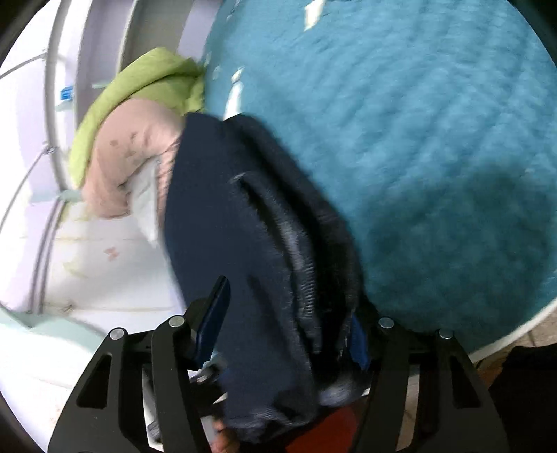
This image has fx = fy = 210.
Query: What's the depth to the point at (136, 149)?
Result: It's roughly 16.9 inches from the lens.
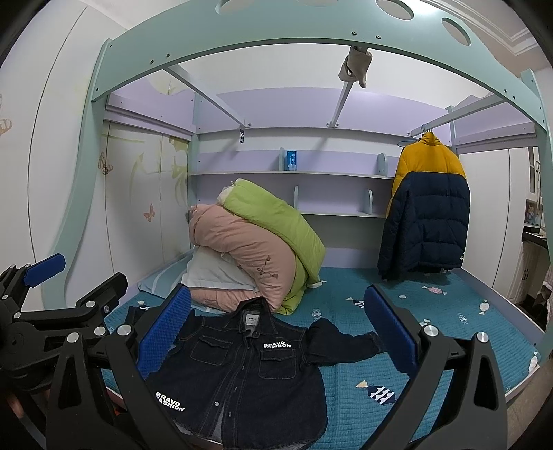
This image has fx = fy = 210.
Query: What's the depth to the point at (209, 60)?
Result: It's roughly 46.0 inches from the lens.
